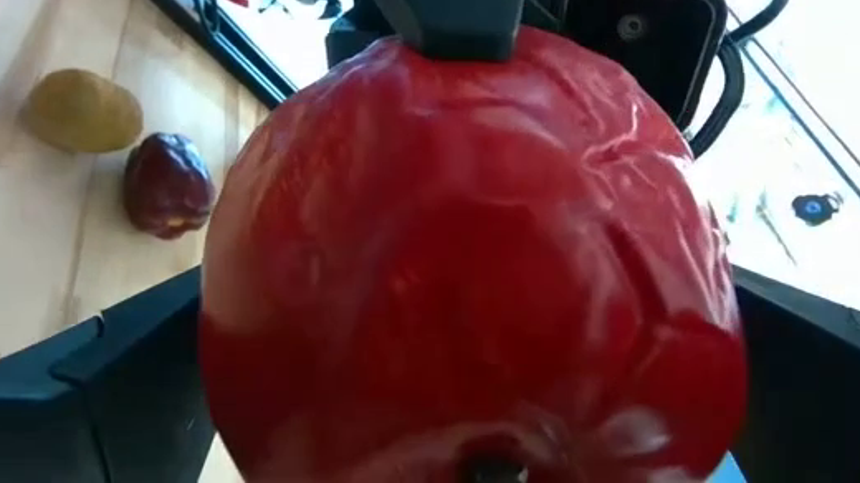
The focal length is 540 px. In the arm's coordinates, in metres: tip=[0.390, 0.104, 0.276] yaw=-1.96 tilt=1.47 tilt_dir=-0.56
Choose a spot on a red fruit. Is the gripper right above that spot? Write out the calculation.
Red fruit: pixel (472, 310)
Where the gripper would land: below the image
Error right in the image ≈ -0.027 m
Error up in the image ≈ -0.039 m (measured parallel to the ground, though from here the point appears above the landing spot)
Image right, in the arm's axes = (cos(yaw), sin(yaw)) = (cos(-1.96), sin(-1.96)) = (-0.379, -0.925)
Image up, in the arm's axes = (-sin(yaw), cos(yaw)) = (0.925, -0.379)
Move = error right × image right + error up × image up = -0.027 × (-0.379, -0.925) + (-0.039) × (0.925, -0.379) = (-0.026, 0.040) m
Target = tip + move = (0.390, 0.104) + (-0.026, 0.040) = (0.364, 0.144) m
Length of the move = √((-0.026)² + 0.040²) = 0.048 m
Lined up (within 0.02 m)? 0.048 ≥ 0.02, so no
